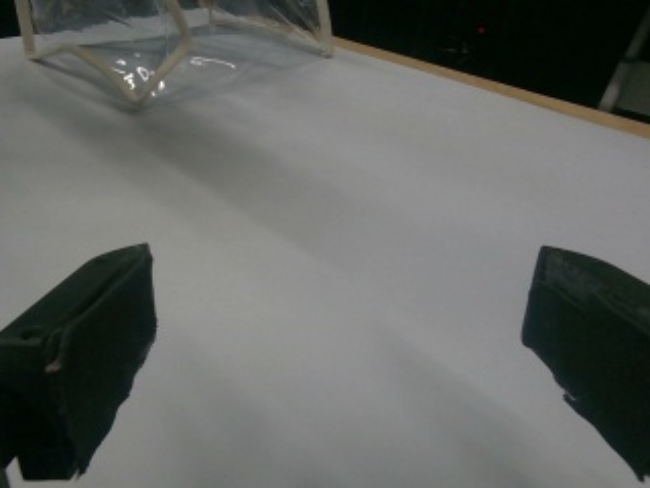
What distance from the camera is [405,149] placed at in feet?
1.066

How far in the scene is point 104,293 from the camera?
0.224ft

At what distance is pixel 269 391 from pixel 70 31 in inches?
16.50

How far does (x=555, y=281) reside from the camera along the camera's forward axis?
0.270ft

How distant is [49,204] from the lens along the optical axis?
246 mm

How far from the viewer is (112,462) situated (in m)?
0.139

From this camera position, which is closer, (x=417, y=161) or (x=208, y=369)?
(x=208, y=369)

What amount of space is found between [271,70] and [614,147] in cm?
30.5

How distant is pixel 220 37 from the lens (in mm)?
511

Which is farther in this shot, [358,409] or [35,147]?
[35,147]

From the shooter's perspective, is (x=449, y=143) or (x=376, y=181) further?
(x=449, y=143)

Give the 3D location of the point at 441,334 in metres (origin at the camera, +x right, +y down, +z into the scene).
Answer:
(0.050, 0.039, 0.194)

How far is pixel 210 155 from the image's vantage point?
0.300m

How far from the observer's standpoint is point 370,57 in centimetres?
49.2

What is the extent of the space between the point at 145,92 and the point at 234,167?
0.122 metres

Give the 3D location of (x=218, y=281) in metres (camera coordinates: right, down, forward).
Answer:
(-0.051, 0.018, 0.208)

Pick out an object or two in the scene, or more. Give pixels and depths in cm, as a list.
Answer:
- bag (171,41): 36.8 cm
- bare sheet (321,204): 26.5 cm

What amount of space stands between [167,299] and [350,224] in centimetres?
10.8
